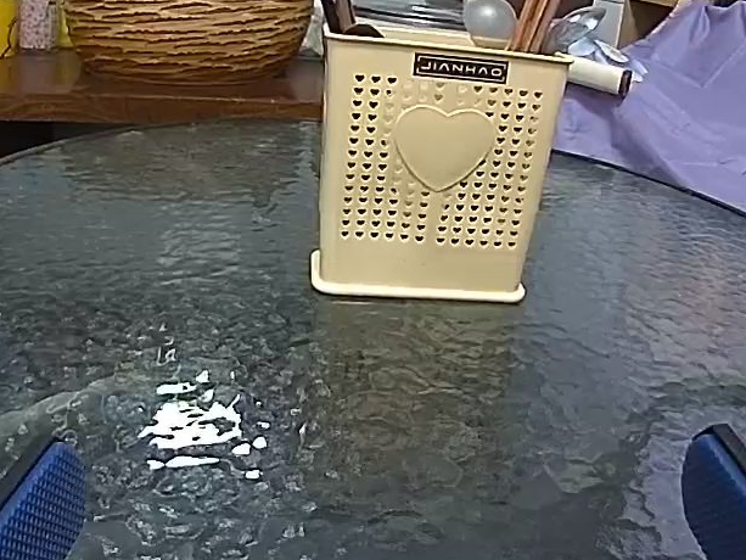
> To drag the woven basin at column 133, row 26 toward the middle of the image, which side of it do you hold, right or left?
right
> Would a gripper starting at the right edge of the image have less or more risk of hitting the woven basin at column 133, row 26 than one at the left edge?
less
